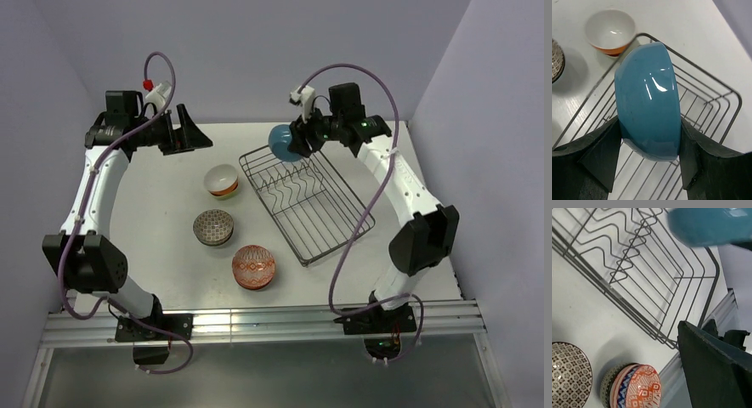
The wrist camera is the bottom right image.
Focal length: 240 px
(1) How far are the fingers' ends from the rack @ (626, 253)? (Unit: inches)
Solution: 15.6 in
